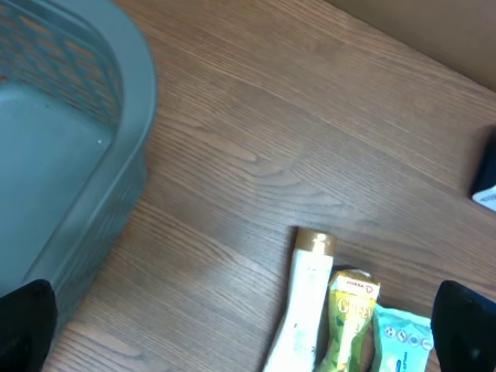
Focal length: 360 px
remaining stroke from the fingertips to the teal packet (inches): 9
the teal packet in-plane end effector correction (inches): 8 right and 11 down
